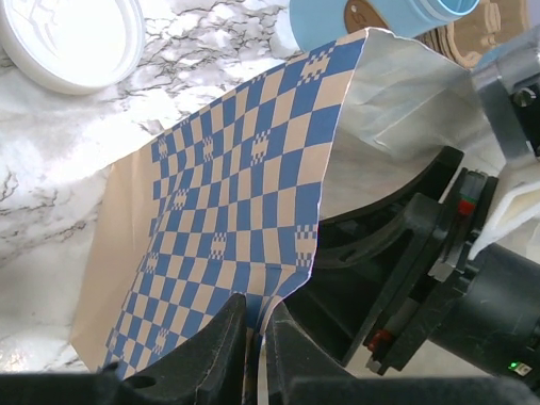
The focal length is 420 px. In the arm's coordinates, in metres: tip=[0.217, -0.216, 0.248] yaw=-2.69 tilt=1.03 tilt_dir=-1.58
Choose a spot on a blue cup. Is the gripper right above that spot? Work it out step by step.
Blue cup: at (324, 17)
Where the gripper would land: (196, 294)
Offset right in the picture ≈ 0.200 m
Offset up in the picture ≈ 0.251 m
Picture right, in the arm's axes = (cos(yaw), sin(yaw)) = (cos(-2.69), sin(-2.69)) = (-0.900, -0.436)
Picture up, in the arm's axes = (-sin(yaw), cos(yaw)) = (0.436, -0.900)
Move = offset right × picture right + offset up × picture up = 0.200 × (-0.900, -0.436) + 0.251 × (0.436, -0.900) = (-0.071, -0.313) m
Target = tip + move = (0.217, -0.216) + (-0.071, -0.313) = (0.146, -0.529) m
Length of the move = √((-0.071)² + (-0.313)²) = 0.321 m
Lined up (within 0.02 m)? 0.321 ≥ 0.02, so no
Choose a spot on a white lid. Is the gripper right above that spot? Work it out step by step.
White lid: at (75, 42)
Where the gripper would land: (196, 294)
Offset right in the picture ≈ -0.024 m
Offset up in the picture ≈ 0.166 m
Picture right, in the arm's axes = (cos(yaw), sin(yaw)) = (cos(-2.69), sin(-2.69)) = (-0.900, -0.436)
Picture up, in the arm's axes = (-sin(yaw), cos(yaw)) = (0.436, -0.900)
Move = offset right × picture right + offset up × picture up = -0.024 × (-0.900, -0.436) + 0.166 × (0.436, -0.900) = (0.094, -0.139) m
Target = tip + move = (0.217, -0.216) + (0.094, -0.139) = (0.311, -0.355) m
Length of the move = √(0.094² + (-0.139)²) = 0.168 m
Lined up (within 0.02 m)? 0.168 ≥ 0.02, so no
